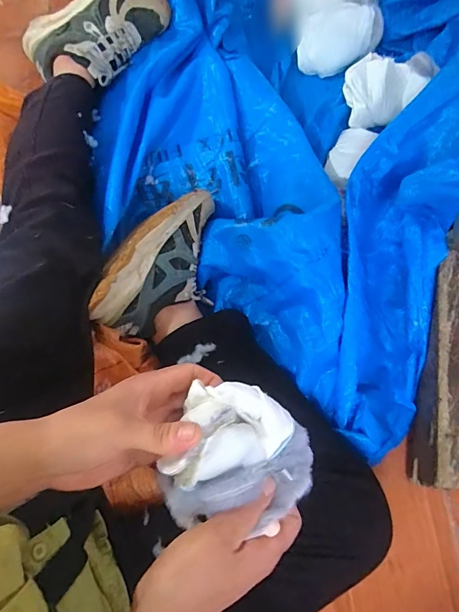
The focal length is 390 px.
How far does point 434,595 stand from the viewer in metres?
0.529

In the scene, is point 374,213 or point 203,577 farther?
point 374,213

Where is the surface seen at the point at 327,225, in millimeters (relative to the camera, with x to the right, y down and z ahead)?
(136, -113, 544)

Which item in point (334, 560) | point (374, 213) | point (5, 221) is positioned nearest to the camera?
point (334, 560)

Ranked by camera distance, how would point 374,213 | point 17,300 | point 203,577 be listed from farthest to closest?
point 374,213, point 17,300, point 203,577

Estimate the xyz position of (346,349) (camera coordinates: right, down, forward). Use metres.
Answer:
(0.164, 0.061, 0.550)

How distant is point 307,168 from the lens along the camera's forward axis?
0.627 m

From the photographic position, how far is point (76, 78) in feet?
2.249

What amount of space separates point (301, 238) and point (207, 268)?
160mm

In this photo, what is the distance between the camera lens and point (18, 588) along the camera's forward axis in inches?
8.81

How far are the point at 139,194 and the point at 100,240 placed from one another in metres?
0.156

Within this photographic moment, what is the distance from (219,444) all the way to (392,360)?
1.404 ft

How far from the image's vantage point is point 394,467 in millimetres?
573

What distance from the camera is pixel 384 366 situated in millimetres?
607

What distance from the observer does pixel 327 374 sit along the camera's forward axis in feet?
1.858

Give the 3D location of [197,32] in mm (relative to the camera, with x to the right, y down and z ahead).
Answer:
(-58, -496, 709)

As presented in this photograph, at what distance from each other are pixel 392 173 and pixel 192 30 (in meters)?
0.449

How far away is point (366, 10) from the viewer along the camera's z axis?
2.380ft

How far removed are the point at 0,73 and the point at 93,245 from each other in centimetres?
63.2

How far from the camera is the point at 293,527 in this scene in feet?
0.970

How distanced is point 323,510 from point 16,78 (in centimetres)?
103.4

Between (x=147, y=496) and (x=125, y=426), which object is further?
(x=147, y=496)

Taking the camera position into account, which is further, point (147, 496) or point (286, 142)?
point (286, 142)
